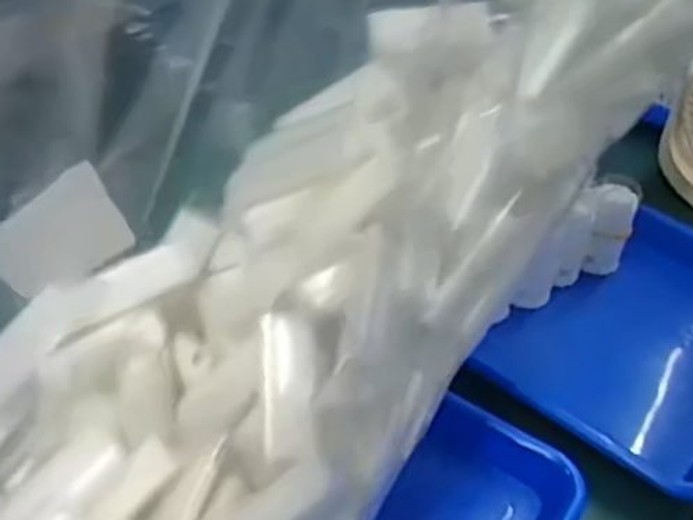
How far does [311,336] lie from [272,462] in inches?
1.97

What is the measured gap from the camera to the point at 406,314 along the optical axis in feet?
0.994

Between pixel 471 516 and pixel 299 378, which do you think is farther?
pixel 471 516

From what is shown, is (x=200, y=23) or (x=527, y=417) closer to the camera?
(x=200, y=23)

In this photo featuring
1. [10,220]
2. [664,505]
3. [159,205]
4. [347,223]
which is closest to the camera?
[10,220]

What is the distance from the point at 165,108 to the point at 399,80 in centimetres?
10.9

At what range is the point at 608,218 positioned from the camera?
58.5 centimetres

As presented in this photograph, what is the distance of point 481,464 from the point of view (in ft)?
1.586

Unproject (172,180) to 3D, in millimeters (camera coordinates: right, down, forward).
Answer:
(-71, -32, 329)

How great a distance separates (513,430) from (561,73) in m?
0.227

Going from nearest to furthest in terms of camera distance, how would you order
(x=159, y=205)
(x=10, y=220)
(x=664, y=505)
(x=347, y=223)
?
(x=10, y=220) < (x=347, y=223) < (x=159, y=205) < (x=664, y=505)

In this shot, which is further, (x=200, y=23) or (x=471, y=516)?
(x=471, y=516)

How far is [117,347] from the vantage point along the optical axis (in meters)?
0.302

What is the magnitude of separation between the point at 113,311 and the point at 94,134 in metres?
0.072

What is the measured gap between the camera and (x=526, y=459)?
0.473 metres

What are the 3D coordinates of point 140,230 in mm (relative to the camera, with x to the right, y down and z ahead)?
(-87, -12, 338)

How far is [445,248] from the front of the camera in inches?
11.89

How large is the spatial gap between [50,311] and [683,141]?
1.886 feet

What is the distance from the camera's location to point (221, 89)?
1.059ft

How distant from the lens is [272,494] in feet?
0.913

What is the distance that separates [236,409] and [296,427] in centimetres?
2.7

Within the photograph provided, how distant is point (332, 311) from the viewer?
0.959 ft

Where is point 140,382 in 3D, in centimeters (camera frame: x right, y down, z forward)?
(-7.8, 4.7, 30.2)
